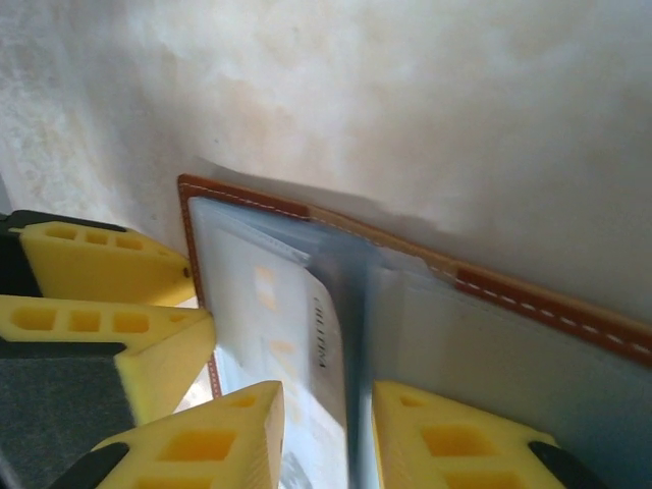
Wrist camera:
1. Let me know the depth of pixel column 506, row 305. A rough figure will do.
Close to 0.07 m.
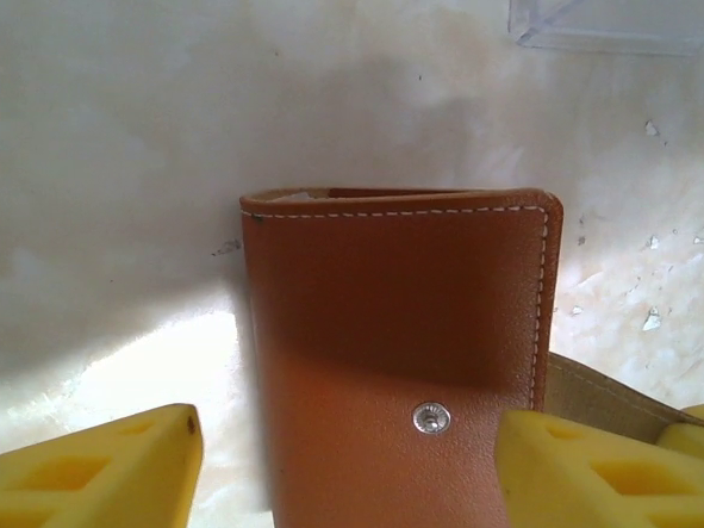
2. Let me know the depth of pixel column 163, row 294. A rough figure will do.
Close to 0.12 m.
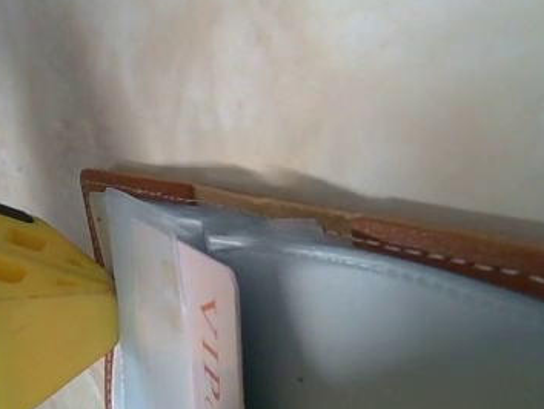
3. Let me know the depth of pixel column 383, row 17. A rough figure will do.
Close to 0.07 m.
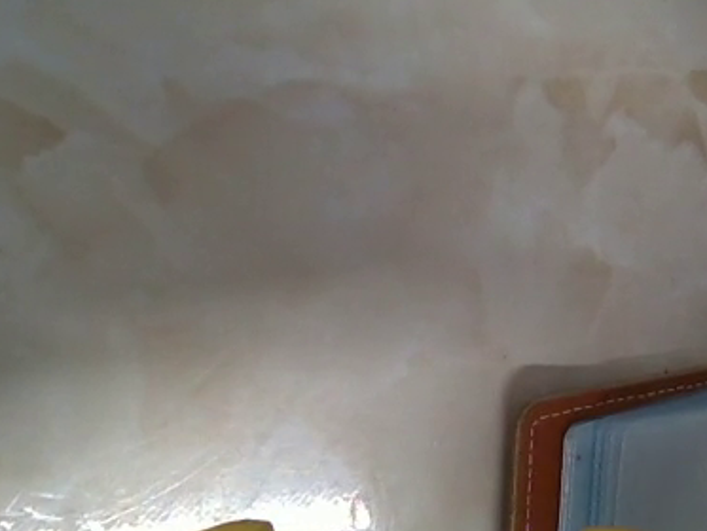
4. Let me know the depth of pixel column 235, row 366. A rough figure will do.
Close to 0.13 m.
